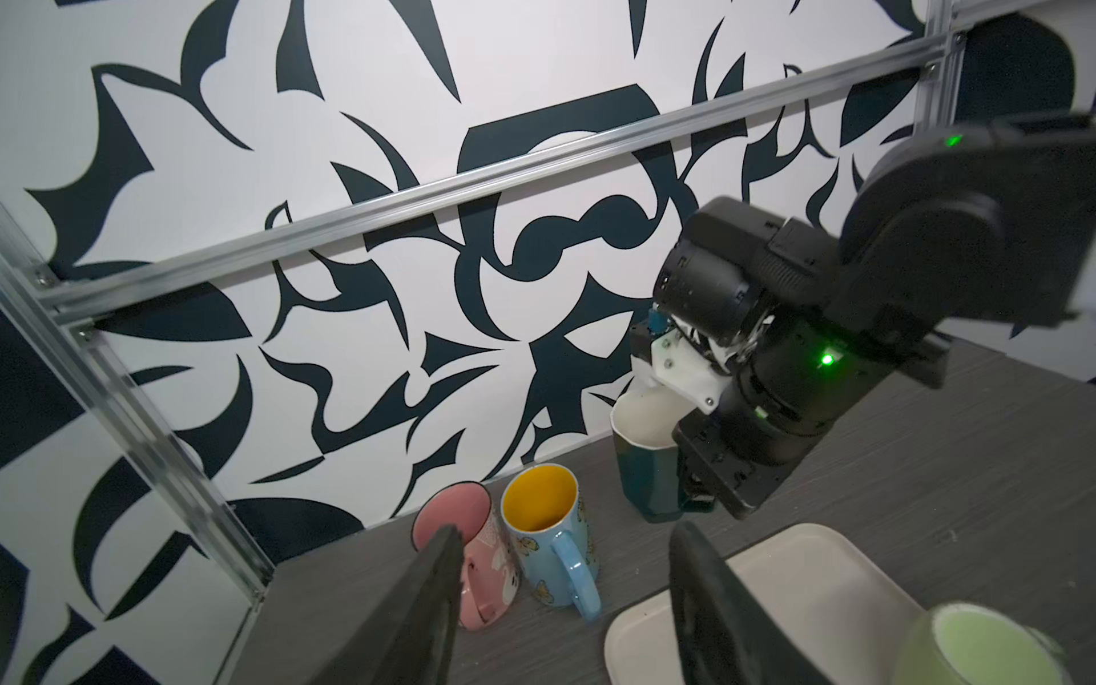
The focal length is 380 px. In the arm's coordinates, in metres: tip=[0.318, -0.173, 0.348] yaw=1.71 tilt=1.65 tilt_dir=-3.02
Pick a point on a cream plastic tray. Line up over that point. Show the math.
Cream plastic tray: at (831, 600)
Where the gripper would land: below the image
Gap right in the image ≈ 0.192 m
Gap up in the image ≈ 0.175 m
Image right, in the arm's axes = (cos(yaw), sin(yaw)) = (cos(1.71), sin(1.71)) = (-0.139, 0.990)
Image up, in the arm's axes = (-sin(yaw), cos(yaw)) = (-0.990, -0.139)
Move = gap right × image right + gap up × image up = 0.192 × (-0.139, 0.990) + 0.175 × (-0.990, -0.139) = (-0.200, 0.166) m
Goal = tip + move = (0.318, -0.173) + (-0.200, 0.166) = (0.118, -0.007) m
Distance to move = √((-0.200)² + 0.166²) = 0.260 m
Lined up already (within 0.02 m)? 0.260 ≥ 0.02, so no
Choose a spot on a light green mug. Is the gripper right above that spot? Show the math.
Light green mug: at (968, 645)
Where the gripper would land: below the image
Gap right in the image ≈ 0.209 m
Gap up in the image ≈ 0.081 m
Image right, in the arm's axes = (cos(yaw), sin(yaw)) = (cos(1.71), sin(1.71)) = (-0.139, 0.990)
Image up, in the arm's axes = (-sin(yaw), cos(yaw)) = (-0.990, -0.139)
Move = gap right × image right + gap up × image up = 0.209 × (-0.139, 0.990) + 0.081 × (-0.990, -0.139) = (-0.109, 0.196) m
Goal = tip + move = (0.318, -0.173) + (-0.109, 0.196) = (0.209, 0.023) m
Distance to move = √((-0.109)² + 0.196²) = 0.224 m
Lined up (within 0.02 m)? 0.224 ≥ 0.02, so no
